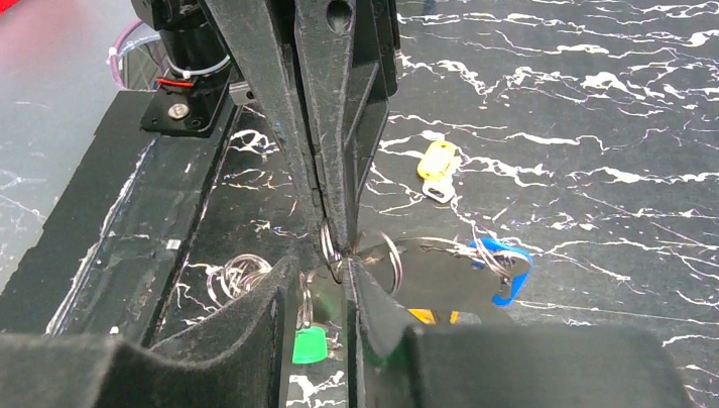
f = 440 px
In this image, the depth of the spot at pixel (288, 248) is roughly 0.333 meters.
Between the spot at pixel (304, 347) and the spot at pixel (573, 93), the one more in the foreground is the spot at pixel (304, 347).
As far as I can tell, the spot at pixel (317, 194) is 0.151 meters from the camera.
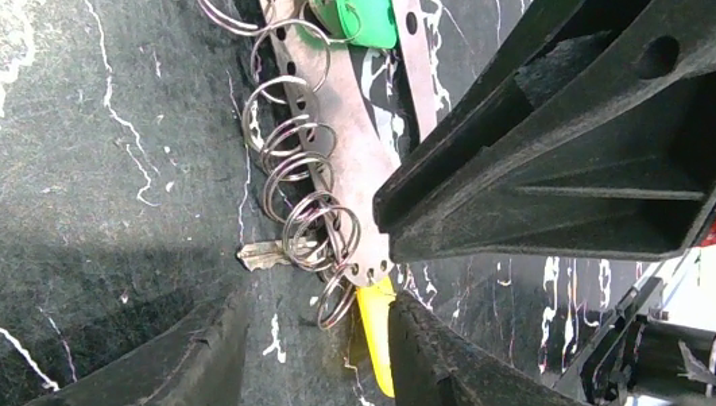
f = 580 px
In this image, the depth of the spot at pixel (165, 112) is roughly 0.141 meters.
Between the spot at pixel (496, 103) and the spot at pixel (384, 401), the one more in the foreground is the spot at pixel (496, 103).
As far as I can tell, the spot at pixel (595, 39) is 0.149 meters from the camera.
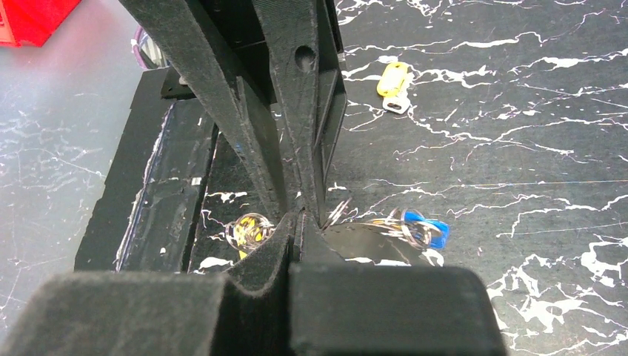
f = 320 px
In this image, the depth of the spot at pixel (195, 129) is roughly 0.364 meters.
Between the spot at pixel (496, 188) and the spot at pixel (153, 47), the one more in the foreground is the spot at pixel (496, 188).
As far as I can tell, the spot at pixel (246, 157) is 0.146 meters from the camera.
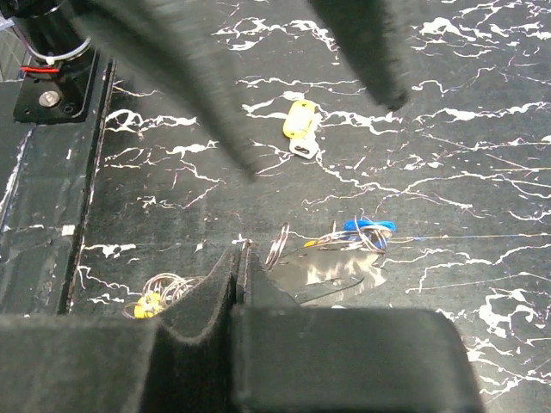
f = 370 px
In this image, the depth of the spot at pixel (203, 149) is roughly 0.343 meters.
As far as I can tell, the spot at pixel (386, 222) is 0.310 meters from the camera.
